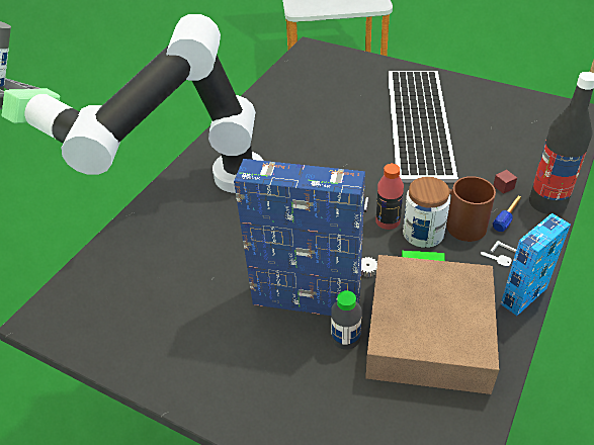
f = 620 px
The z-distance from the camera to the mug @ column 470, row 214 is 117 centimetres.
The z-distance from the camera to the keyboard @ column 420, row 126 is 147 centimetres.
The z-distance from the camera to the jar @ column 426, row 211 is 114 centimetres.
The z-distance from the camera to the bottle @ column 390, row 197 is 119 centimetres.
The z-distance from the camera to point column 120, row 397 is 102 centimetres.
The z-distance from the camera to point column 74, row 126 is 110 centimetres.
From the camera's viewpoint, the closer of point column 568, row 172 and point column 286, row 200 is point column 286, row 200.
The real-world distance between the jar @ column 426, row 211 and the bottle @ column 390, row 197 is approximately 8 centimetres.
